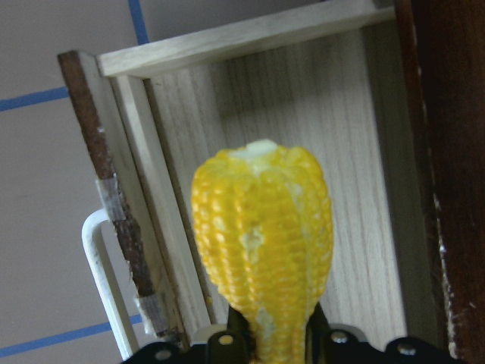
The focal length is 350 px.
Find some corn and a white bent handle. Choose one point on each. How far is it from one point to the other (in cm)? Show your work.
Corn: at (261, 208), depth: about 11.4 cm
White bent handle: at (93, 242), depth: about 20.4 cm
Difference in the image plane: about 9.7 cm
Depth difference = 20.4 - 11.4 = 9.0 cm
Distance = sqrt(difference in the image plane^2 + depth difference^2) = sqrt(9.7^2 + 9.0^2) = 13.2 cm
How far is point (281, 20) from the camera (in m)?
0.168
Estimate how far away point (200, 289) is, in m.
0.241
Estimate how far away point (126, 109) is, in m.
0.182
